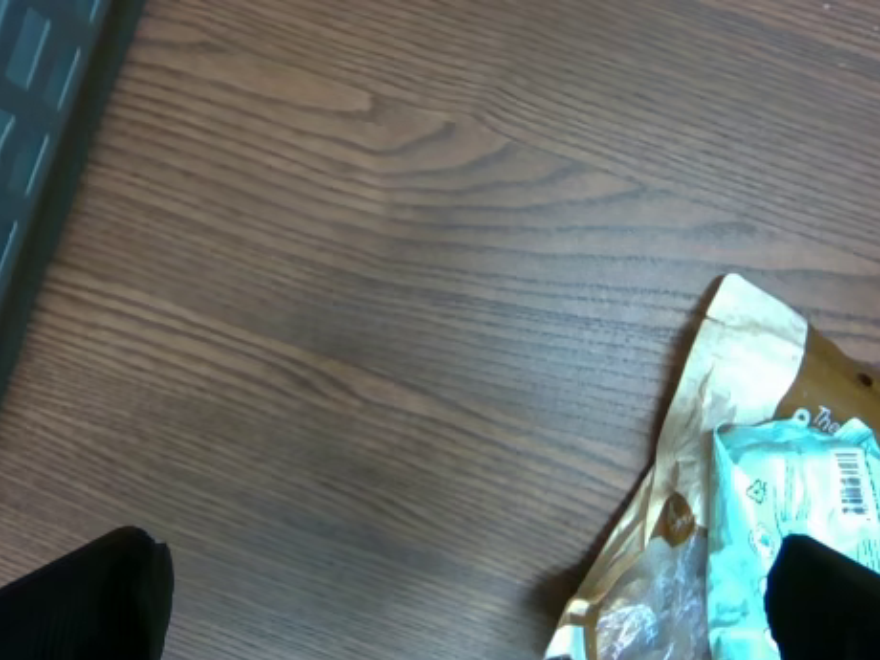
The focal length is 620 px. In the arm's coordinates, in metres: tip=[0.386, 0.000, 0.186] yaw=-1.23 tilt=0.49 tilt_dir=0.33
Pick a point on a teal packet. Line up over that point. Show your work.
Teal packet: pixel (796, 477)
Going straight down, the gripper lands at: (454, 431)
Gap right in the image ≈ 0.132 m
Gap up in the image ≈ -0.012 m
Image right, in the arm's axes = (cos(yaw), sin(yaw)) = (cos(-1.23), sin(-1.23)) = (0.334, -0.942)
Image up, in the arm's axes = (-sin(yaw), cos(yaw)) = (0.942, 0.334)
Move = gap right × image right + gap up × image up = 0.132 × (0.334, -0.942) + (-0.012) × (0.942, 0.334) = (0.033, -0.128) m
Target = tip + move = (0.386, 0.000) + (0.033, -0.128) = (0.419, -0.128) m
Length of the move = √(0.033² + (-0.128)²) = 0.132 m
Already lined up (within 0.02 m)? 0.132 ≥ 0.02, so no
